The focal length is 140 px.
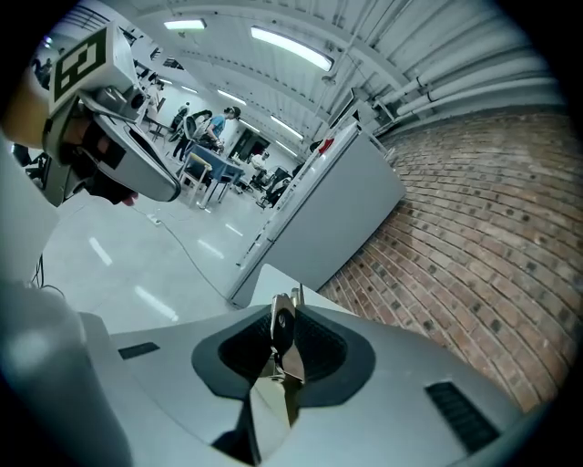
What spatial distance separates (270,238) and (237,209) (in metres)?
2.216

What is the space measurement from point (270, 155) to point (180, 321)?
4.262m

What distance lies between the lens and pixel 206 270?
1.136 meters

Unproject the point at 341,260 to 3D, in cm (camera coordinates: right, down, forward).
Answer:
(36.0, 15.7, 88.6)

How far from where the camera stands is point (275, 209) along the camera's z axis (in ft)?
4.092

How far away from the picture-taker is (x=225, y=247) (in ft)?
5.168

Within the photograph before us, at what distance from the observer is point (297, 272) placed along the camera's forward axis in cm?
91.2

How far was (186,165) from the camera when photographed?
1.463 metres

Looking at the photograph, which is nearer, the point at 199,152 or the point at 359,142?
the point at 359,142

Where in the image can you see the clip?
[283, 330]

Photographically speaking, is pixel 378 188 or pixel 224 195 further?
pixel 224 195

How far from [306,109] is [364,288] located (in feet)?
11.075

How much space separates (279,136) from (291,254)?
401.7cm

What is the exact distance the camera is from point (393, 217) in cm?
80.0

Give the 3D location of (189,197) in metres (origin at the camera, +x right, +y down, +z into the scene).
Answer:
(-1.572, -0.633, 1.859)

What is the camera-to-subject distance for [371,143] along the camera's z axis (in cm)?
61.0

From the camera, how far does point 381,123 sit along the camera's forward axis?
131.7cm

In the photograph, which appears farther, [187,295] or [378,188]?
[187,295]
